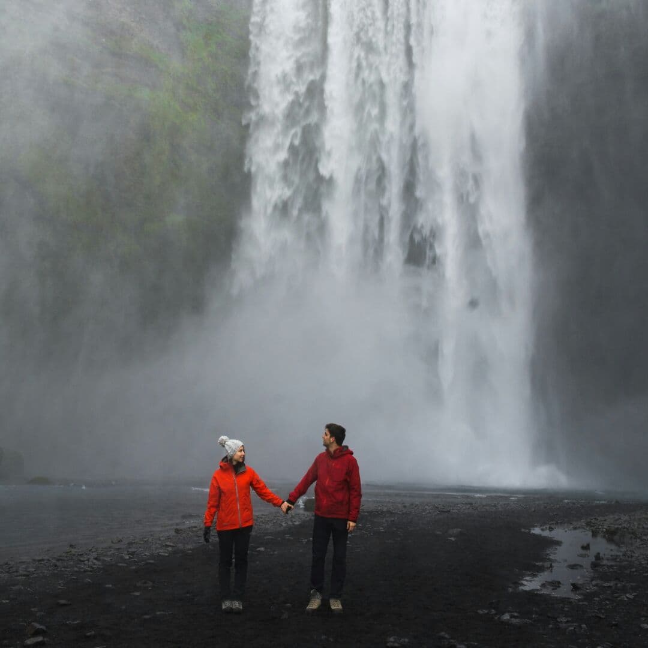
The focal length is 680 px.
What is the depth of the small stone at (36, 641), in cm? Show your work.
Opposite edges: (23, 641), (46, 641)
Actual size ≈ 19.6 cm
Size in pixels = 46 - 23 = 23 px
Depth = focal length * actual size / size in pixels = 680 * 19.6 / 23 = 579.5 cm
